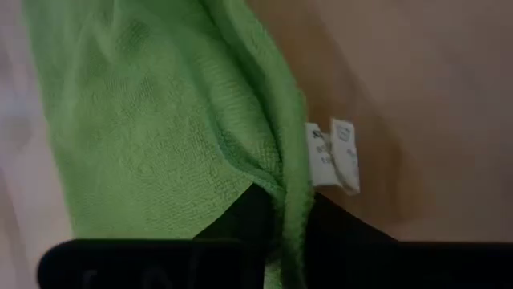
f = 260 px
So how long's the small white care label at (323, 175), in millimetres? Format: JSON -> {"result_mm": 25}
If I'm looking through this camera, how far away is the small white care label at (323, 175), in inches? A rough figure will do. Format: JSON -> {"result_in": 4}
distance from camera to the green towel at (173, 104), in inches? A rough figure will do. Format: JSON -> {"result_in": 5}
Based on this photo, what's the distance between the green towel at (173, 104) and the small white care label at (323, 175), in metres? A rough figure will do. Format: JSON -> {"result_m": 0.08}
